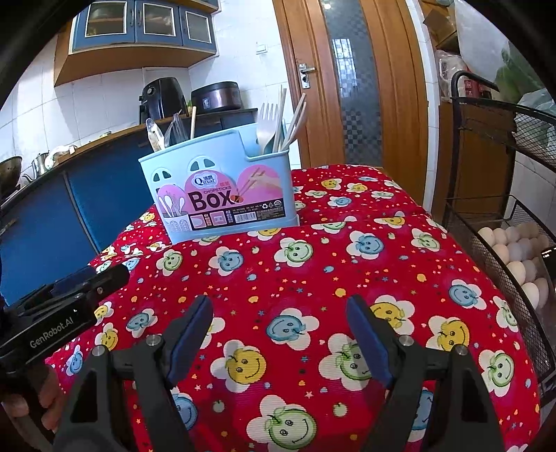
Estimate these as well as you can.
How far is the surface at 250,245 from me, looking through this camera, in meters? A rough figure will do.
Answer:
It's 0.24 m away.
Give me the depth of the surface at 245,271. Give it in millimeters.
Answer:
212 mm.
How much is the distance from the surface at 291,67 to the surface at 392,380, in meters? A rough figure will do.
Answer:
About 1.49 m.
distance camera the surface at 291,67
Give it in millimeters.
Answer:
Roughly 1014 mm from the viewpoint.
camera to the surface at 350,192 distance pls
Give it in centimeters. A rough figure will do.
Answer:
About 35 cm from the camera.
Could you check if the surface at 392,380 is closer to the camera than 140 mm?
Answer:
Yes.
